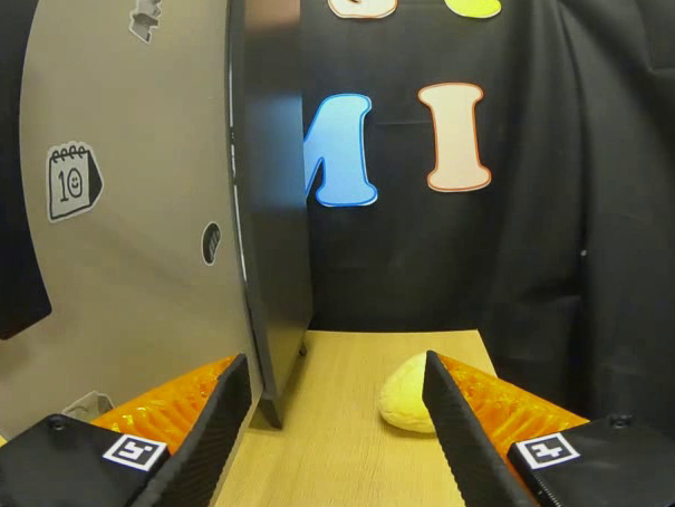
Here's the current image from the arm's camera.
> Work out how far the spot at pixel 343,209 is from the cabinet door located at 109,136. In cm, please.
approx 66cm
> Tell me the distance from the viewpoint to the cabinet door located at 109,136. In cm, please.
Roughly 18cm.
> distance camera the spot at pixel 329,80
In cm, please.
Around 75cm.
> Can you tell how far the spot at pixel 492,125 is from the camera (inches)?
Roughly 29in from the viewpoint.
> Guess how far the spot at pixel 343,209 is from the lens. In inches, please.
Estimated at 32in.
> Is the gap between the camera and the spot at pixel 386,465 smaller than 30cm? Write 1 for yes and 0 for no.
0
